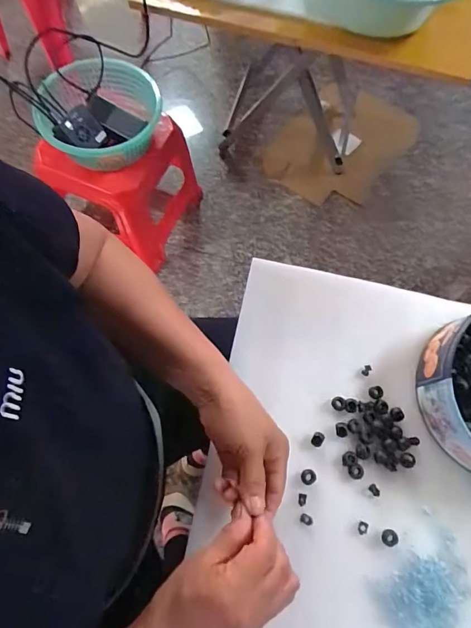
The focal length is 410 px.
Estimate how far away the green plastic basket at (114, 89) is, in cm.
82.6
